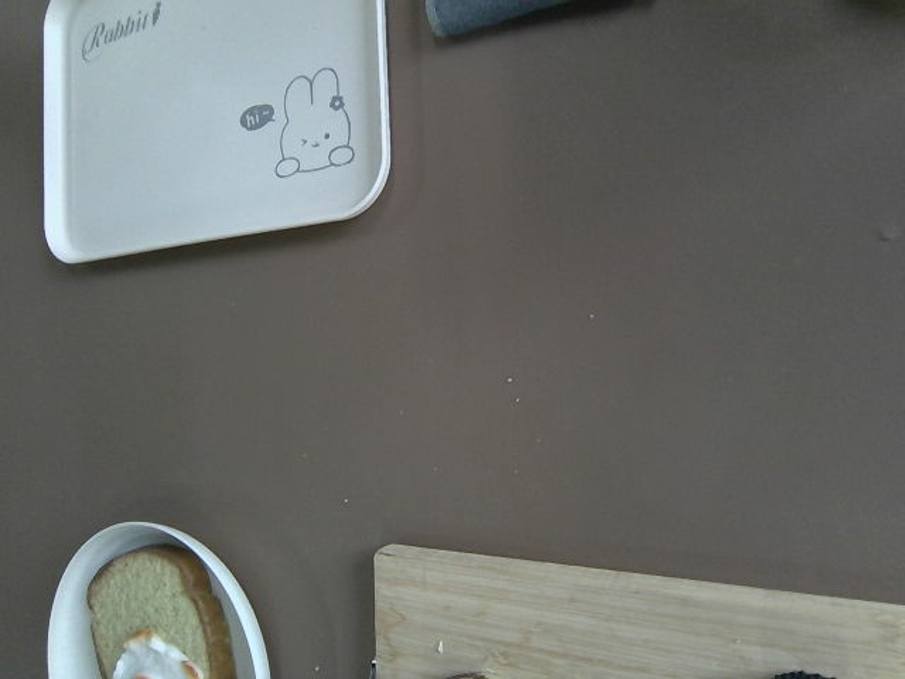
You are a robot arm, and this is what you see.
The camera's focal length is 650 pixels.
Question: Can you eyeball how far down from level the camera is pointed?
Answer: About 64 degrees

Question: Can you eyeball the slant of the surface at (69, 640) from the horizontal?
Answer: About 40 degrees

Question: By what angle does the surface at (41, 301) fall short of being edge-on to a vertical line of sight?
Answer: About 90 degrees

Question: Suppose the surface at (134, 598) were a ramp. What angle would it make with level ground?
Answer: About 1 degree

